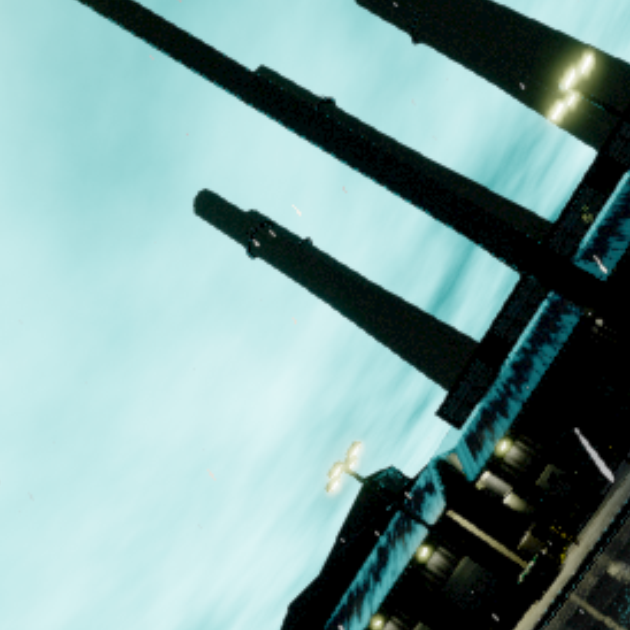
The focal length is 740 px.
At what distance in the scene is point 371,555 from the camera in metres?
39.1

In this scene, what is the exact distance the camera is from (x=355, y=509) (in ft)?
132

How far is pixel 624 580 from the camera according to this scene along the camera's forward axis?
15832 millimetres

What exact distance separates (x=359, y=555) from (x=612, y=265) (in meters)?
20.2

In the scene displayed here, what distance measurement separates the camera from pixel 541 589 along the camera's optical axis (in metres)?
26.3

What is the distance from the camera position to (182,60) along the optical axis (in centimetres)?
531

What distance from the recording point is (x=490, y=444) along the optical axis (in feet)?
125

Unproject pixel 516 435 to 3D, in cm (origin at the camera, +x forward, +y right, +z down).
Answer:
(4258, 1210, 731)

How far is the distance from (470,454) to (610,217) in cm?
1482

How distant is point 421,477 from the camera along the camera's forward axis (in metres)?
38.2

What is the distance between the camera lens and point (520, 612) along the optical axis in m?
35.9

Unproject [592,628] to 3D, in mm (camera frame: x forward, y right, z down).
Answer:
(15520, 6471, 7269)

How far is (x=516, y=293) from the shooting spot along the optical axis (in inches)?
1821

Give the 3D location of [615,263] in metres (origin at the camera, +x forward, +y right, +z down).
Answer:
(35.98, 14.69, -2.28)
